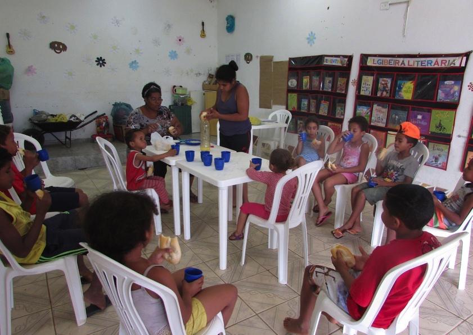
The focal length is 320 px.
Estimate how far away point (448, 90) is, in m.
3.217
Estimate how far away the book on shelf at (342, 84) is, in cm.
428.9
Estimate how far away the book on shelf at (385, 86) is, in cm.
378.1
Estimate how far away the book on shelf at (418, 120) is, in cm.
348.8
